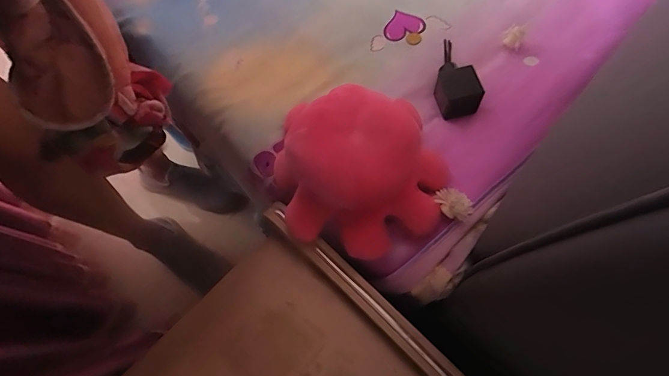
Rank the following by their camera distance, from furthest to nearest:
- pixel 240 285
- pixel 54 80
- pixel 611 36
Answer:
pixel 611 36 → pixel 240 285 → pixel 54 80

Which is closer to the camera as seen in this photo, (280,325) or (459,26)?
(280,325)

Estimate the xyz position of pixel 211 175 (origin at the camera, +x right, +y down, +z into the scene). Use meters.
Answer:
(-0.276, -0.029, 0.858)

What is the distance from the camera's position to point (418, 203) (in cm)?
40.9

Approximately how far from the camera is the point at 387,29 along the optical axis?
55.1cm

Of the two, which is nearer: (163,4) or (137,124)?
(137,124)

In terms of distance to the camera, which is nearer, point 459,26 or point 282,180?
point 282,180

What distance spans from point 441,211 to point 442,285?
0.08m

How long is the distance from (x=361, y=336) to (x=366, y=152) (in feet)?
0.67

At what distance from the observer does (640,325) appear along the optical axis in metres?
0.31

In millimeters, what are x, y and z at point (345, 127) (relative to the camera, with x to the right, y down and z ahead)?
(10, -55, 353)

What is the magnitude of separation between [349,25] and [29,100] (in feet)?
1.31

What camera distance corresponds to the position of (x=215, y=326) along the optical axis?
0.43 metres

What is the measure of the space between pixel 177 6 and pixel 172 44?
72mm

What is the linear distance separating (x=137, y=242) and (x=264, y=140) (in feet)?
1.59

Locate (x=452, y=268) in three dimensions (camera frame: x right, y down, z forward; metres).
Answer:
(0.119, 0.082, 0.388)

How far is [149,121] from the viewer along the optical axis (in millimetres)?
379

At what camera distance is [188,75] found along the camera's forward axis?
517 millimetres

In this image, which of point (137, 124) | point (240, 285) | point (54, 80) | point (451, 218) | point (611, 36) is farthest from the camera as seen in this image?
point (611, 36)

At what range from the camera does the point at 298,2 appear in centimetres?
57.1

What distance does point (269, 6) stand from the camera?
0.56 meters

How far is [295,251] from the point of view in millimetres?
451

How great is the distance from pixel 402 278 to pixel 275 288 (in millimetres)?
142
